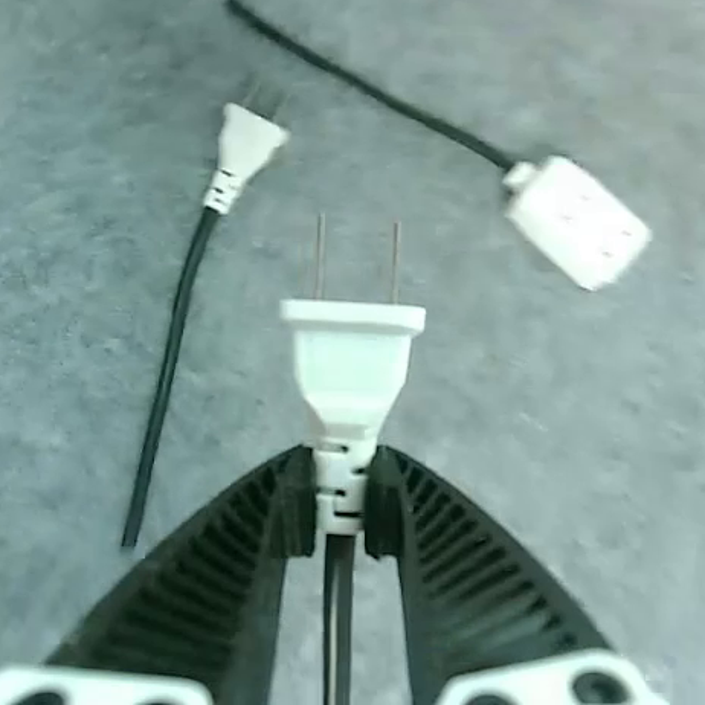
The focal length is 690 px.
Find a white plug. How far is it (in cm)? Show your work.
Pixel: (562, 208)
Endpoints: (516, 167), (626, 268)
Span in pixels = √((626 − 516)² + (268 − 167)²) = 149 px
Physical span ≈ 6.1 cm
Distance = focal length × physical span / span in pixels = 690 × 6.1 / 149 = 28.2 cm
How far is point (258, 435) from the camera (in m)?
0.257
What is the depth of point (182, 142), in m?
0.264
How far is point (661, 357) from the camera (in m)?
0.285
